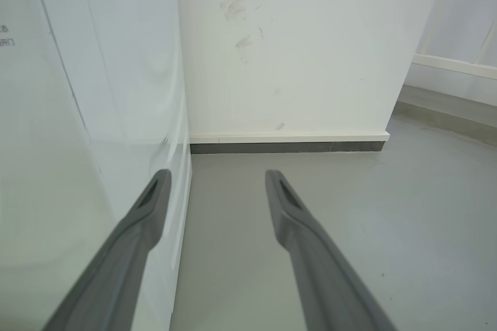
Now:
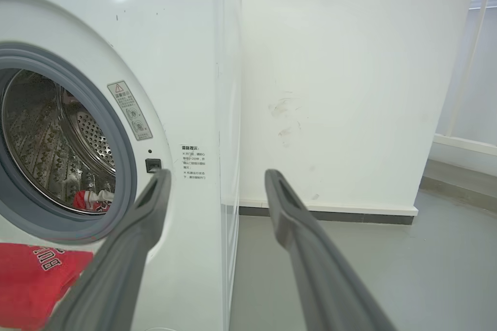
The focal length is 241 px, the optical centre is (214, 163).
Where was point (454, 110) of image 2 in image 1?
[432, 24]
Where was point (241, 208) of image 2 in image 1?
[193, 146]
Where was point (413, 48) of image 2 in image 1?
out of view
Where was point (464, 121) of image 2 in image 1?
[440, 36]
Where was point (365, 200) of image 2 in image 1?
[335, 127]
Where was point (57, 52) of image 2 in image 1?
out of view
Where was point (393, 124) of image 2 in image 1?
[374, 28]
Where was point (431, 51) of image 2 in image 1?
out of view
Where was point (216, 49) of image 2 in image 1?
out of view
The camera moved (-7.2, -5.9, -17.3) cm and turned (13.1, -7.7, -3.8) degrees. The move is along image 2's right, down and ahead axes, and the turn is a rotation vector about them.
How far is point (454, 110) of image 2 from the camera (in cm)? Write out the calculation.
Match in image 1: (432, 24)
Lens distortion: too large to triangulate
Depth ≈ 116.8 cm
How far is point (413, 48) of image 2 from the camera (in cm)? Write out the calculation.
Match in image 1: out of view, so can't triangulate
Depth ≈ 72.8 cm
